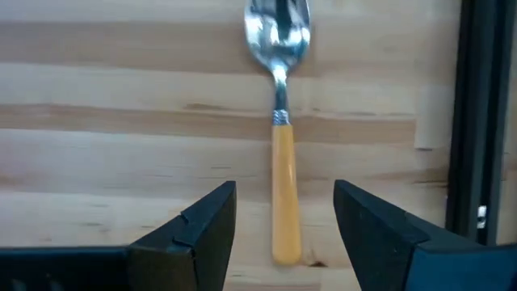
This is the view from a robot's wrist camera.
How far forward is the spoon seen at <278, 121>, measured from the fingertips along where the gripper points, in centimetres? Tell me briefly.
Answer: To be level with the spoon seen at <278, 121>, the gripper must still advance 7.9 centimetres.
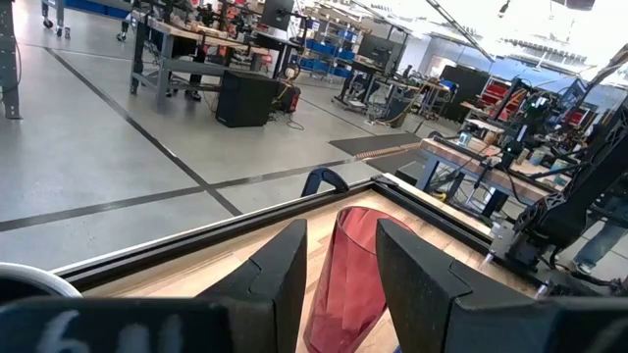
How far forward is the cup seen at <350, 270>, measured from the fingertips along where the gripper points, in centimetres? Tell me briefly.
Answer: To be level with the cup seen at <350, 270>, the gripper must still advance 14.8 centimetres.
